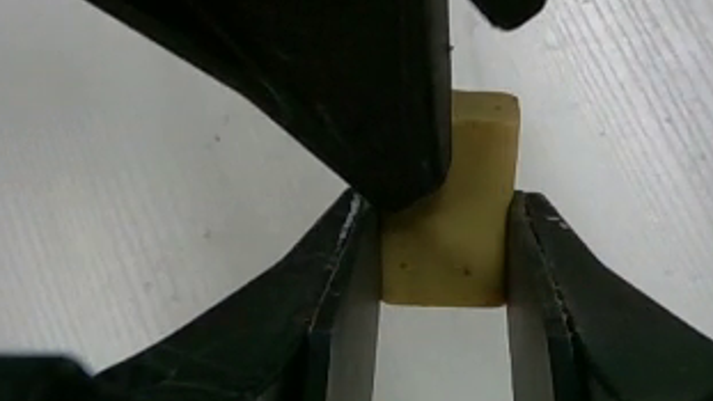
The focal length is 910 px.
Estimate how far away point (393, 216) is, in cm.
13.9
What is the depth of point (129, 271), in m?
0.325
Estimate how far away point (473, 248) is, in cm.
14.1
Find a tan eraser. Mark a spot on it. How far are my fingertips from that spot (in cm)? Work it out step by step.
Where the fingertips would meet: pixel (441, 209), depth ≈ 14.9 cm
Tan eraser: pixel (445, 241), depth ≈ 14.0 cm
Ahead = object depth − fingertip depth = 14.0 − 14.9 = -0.9 cm
Right of the fingertips ≈ 0.1 cm
Down from the fingertips ≈ 0.4 cm
Total distance = √(ahead² + right² + down²) = √((-0.9)² + 0.1² + 0.4²) = 1.0 cm
